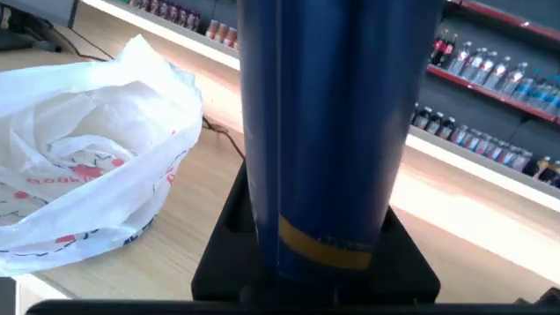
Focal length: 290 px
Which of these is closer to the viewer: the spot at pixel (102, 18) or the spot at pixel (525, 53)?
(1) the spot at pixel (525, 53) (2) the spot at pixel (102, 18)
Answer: (2)
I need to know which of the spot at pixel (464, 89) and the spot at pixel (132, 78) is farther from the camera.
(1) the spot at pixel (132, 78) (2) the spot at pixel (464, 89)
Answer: (2)
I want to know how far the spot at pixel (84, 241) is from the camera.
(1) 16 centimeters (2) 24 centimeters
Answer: (2)
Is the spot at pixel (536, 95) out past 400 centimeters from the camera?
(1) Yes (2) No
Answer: (2)
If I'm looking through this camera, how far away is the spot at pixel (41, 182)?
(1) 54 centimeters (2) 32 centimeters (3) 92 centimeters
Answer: (2)
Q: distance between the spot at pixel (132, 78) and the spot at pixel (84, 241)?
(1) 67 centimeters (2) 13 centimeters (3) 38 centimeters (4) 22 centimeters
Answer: (4)
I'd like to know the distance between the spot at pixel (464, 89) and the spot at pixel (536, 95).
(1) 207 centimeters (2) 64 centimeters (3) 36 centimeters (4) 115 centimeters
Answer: (3)
